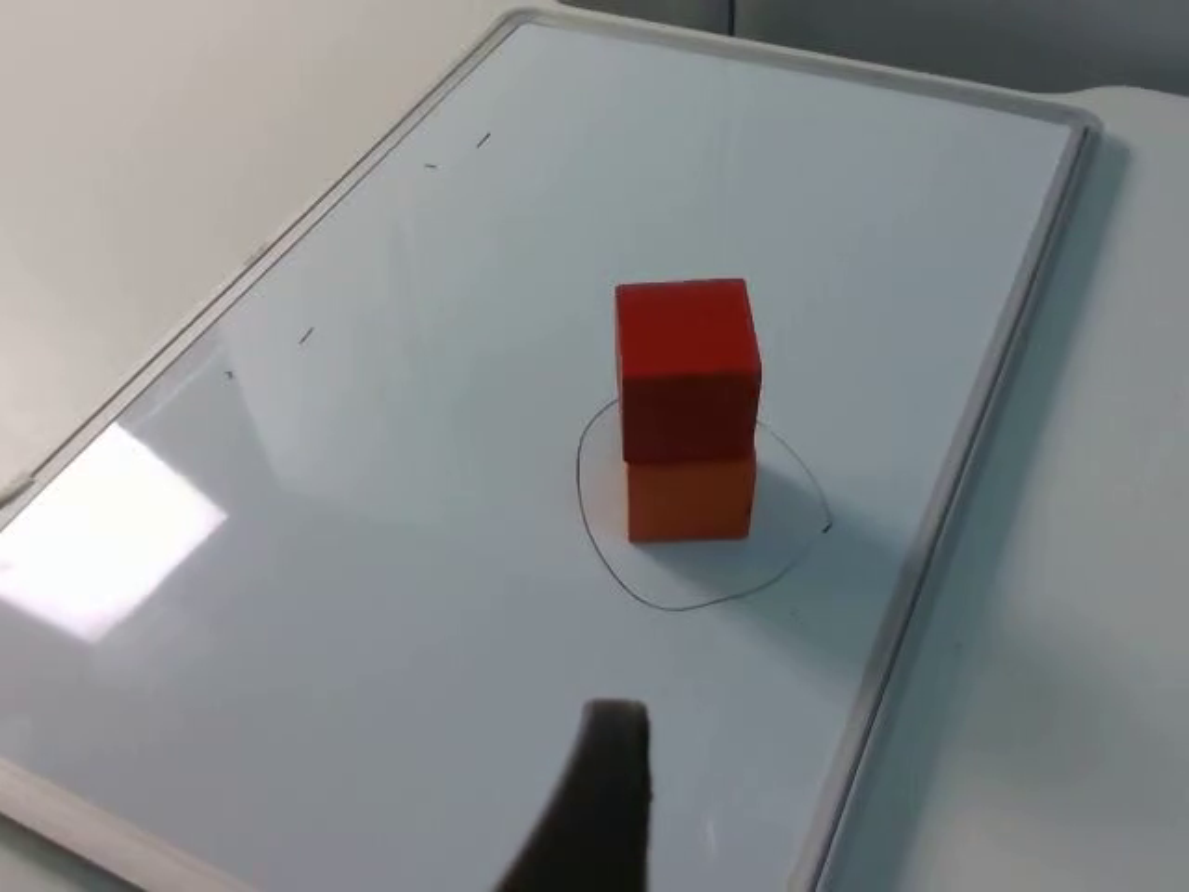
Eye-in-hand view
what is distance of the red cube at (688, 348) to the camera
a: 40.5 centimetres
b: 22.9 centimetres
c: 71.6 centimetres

a

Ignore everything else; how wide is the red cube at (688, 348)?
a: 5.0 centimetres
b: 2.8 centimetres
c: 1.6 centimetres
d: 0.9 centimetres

a

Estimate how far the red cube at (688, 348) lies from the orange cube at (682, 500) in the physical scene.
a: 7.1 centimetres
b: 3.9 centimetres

a

